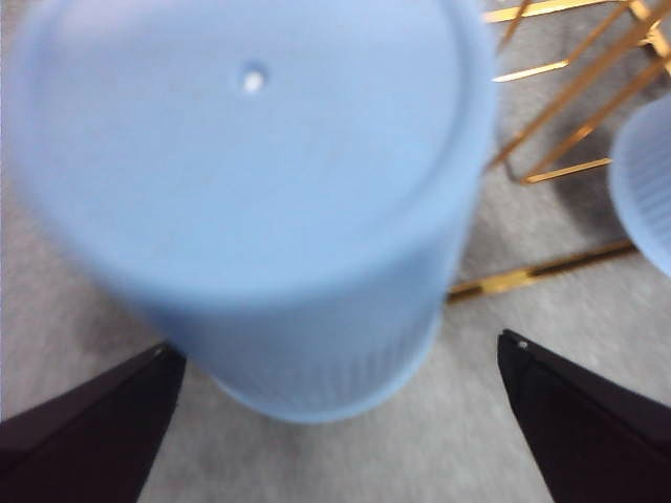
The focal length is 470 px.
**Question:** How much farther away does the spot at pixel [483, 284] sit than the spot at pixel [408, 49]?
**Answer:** 5.8 inches

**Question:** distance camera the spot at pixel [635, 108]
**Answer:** 9.2 inches

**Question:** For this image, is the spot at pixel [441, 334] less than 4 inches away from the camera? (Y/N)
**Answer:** N

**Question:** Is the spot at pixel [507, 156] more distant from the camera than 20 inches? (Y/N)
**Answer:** N

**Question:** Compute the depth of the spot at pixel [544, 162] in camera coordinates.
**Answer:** 8.6 inches

